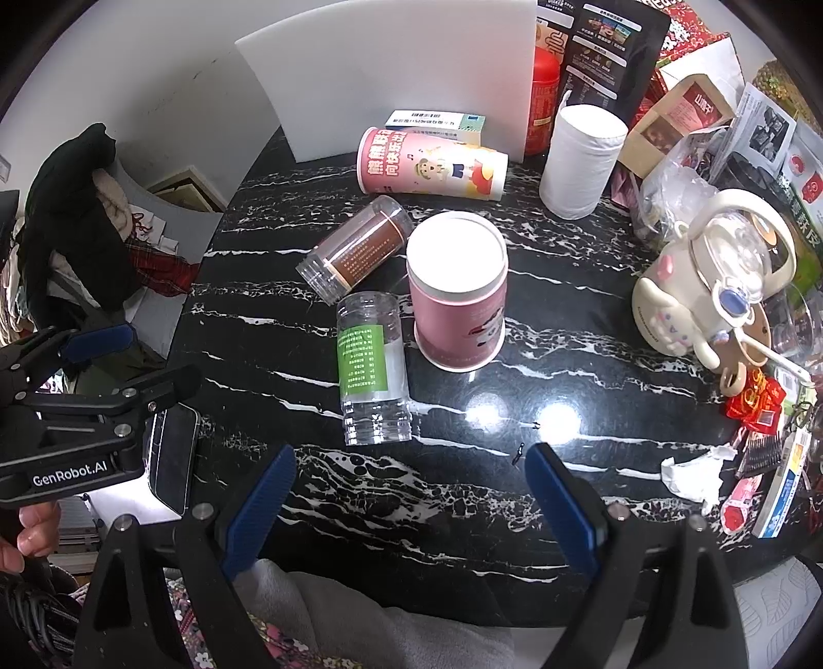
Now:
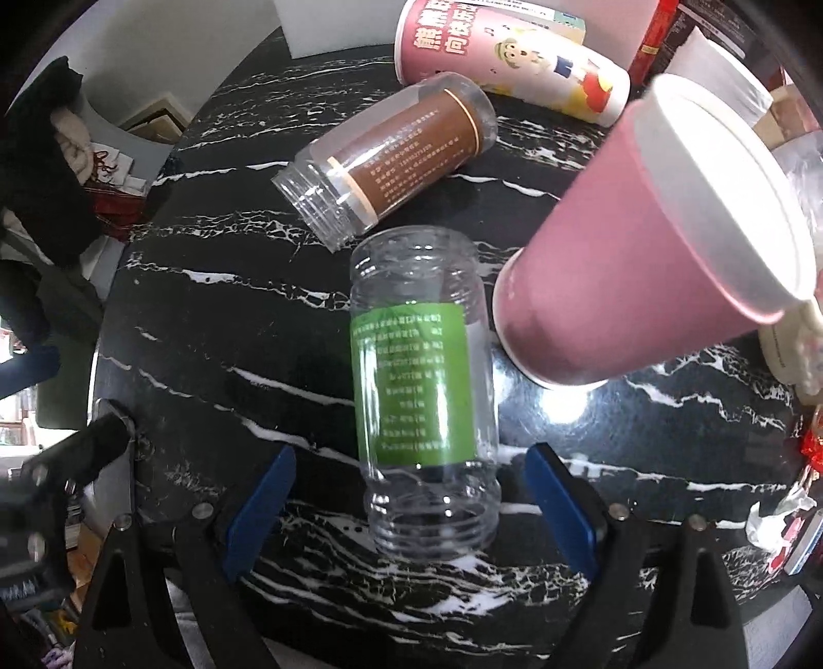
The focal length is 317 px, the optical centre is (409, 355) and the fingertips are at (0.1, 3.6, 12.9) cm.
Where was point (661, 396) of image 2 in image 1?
[532, 372]
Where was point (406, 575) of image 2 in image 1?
[372, 489]
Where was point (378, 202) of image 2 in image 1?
[350, 279]
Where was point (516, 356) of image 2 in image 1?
[426, 354]
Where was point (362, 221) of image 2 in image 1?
[343, 289]
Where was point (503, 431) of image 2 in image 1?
[421, 396]
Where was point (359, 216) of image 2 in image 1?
[341, 287]
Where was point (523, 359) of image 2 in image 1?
[429, 355]
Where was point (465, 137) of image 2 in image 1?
[393, 237]
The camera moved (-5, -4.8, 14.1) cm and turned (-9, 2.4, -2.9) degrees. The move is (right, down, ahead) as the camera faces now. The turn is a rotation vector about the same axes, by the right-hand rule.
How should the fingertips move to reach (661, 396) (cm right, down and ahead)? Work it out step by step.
Same point in image 1: (532, 372)
Lens distortion: too large to triangulate
Depth by eye ≈ 14.8 cm
Right of the camera ≈ 15.6 cm
Down from the camera ≈ 2.5 cm
From the fingertips = (right, down, depth) − fingertips = (15.6, 2.5, 14.8) − (0.1, 3.6, 12.9) = (15.5, -1.1, 1.9) cm
Would closing now pinch that exact spot? no
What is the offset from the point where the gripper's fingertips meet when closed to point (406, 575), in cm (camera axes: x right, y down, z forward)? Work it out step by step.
Same point in image 1: (372, 489)
Lens distortion: too large to triangulate
Depth by eye ≈ 15.2 cm
Right of the camera ≈ -0.2 cm
Down from the camera ≈ 12.8 cm
From the fingertips = (right, down, depth) − fingertips = (-0.2, 12.8, 15.2) − (0.1, 3.6, 12.9) = (-0.3, 9.2, 2.3) cm
Would closing now pinch that exact spot? no
